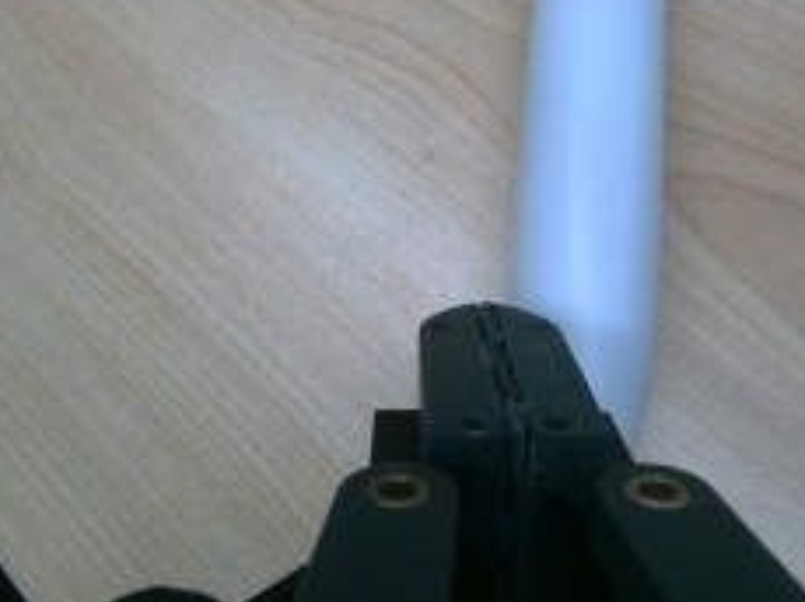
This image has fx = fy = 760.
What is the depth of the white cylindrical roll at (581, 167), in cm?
13.0
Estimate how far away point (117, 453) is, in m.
0.138
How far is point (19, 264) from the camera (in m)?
0.157
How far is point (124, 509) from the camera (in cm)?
13.4
